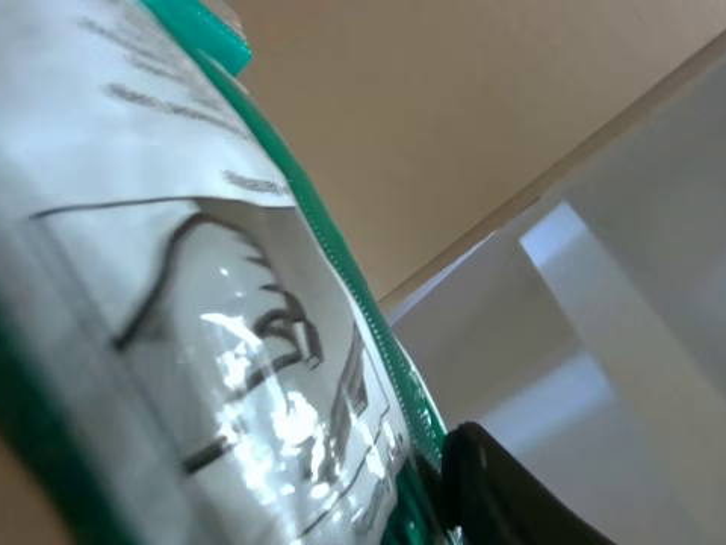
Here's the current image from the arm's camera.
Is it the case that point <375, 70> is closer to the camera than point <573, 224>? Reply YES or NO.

YES.

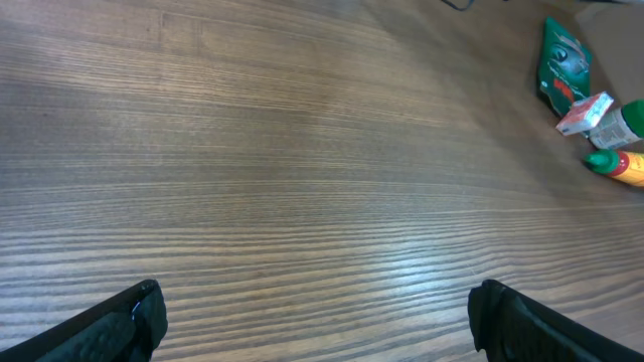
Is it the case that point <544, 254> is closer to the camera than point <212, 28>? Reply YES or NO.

NO.

